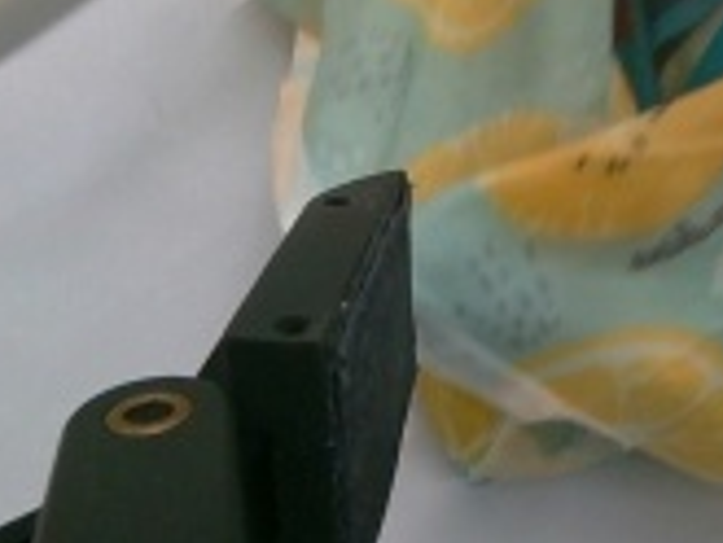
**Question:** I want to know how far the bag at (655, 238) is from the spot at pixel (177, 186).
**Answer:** roughly 11.8 centimetres

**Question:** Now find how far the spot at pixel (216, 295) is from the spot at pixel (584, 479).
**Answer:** roughly 9.0 centimetres

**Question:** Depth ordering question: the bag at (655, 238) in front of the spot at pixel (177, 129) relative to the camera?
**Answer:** yes

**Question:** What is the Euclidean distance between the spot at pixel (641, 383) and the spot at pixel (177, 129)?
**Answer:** roughly 12.9 centimetres

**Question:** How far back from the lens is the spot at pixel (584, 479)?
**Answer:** roughly 20.9 centimetres

